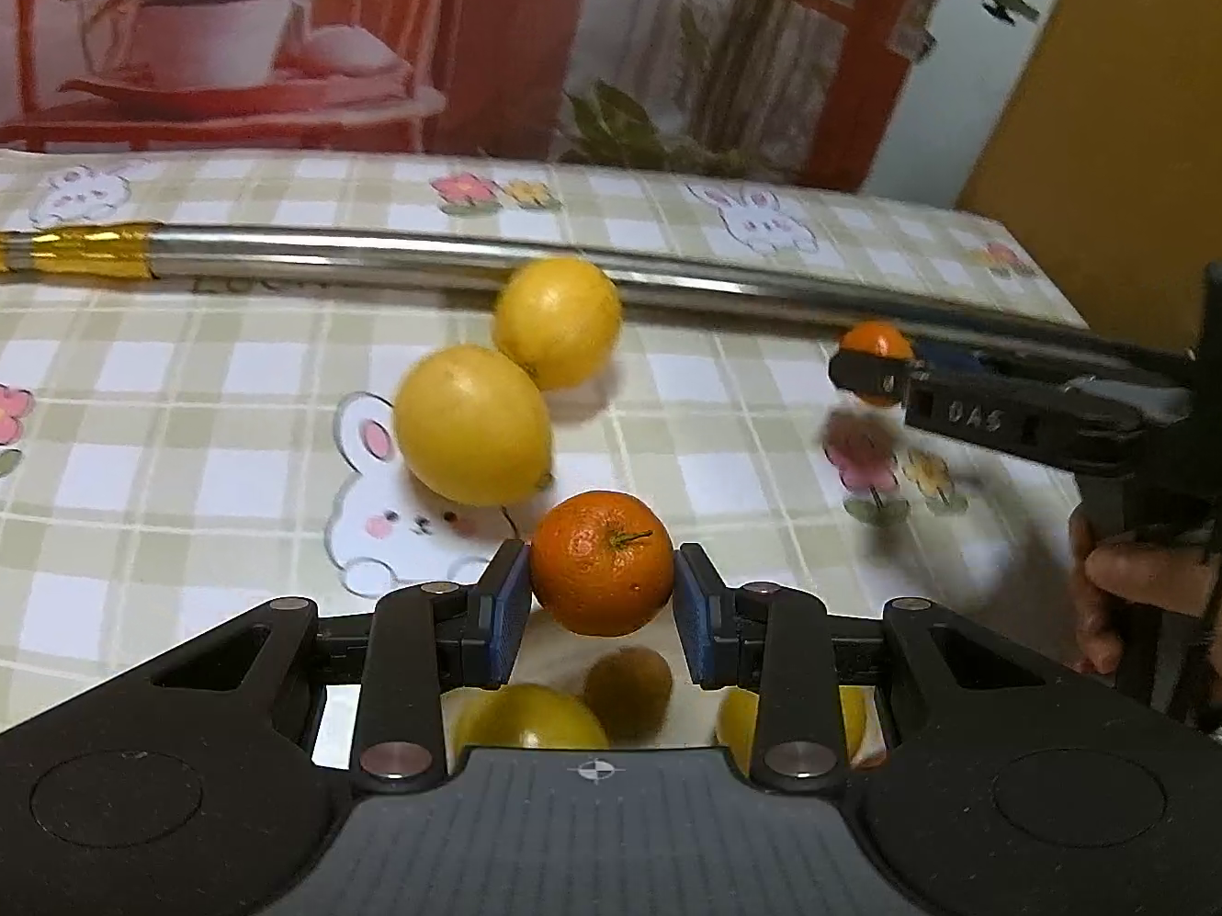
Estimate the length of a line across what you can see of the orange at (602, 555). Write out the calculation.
Physical span ≈ 3.3 cm
Opposite edges: (602, 491), (602, 637)
Span in the image = 637 - 491 = 146 px
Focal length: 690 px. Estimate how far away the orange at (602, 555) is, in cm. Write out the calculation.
Depth = focal length * physical span / span in the image = 690 * 3.3 / 146 = 15.6 cm
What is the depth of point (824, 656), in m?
0.083
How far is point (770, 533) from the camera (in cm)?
28.1
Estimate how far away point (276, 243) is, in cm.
30.2
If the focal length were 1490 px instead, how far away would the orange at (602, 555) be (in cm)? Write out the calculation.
Depth = focal length * physical span / span in the image = 1490 * 3.3 / 146 = 33.7 cm
